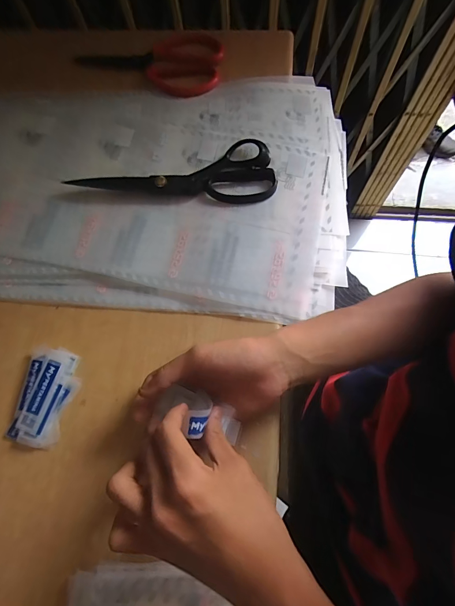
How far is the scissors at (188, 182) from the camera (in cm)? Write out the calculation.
Opposite edges: (68, 184), (259, 140)
Actual size across the view ≈ 23.5 cm
Size in the image = √((259 - 68)² + (184 - 140)²) = 196 px
Focal length ≈ 330 px
Distance from the camera = focal length × actual size / size in the image = 330 × 23.5 / 196 = 39.6 cm
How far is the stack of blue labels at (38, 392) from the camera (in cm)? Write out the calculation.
Opposite edges: (63, 348), (30, 447)
Actual size across the view ≈ 10.4 cm
Size in the image = √((63 - 30)² + (447 - 348)²) = 104 px
Distance from the camera = focal length × actual size / size in the image = 330 × 10.4 / 104 = 33.0 cm
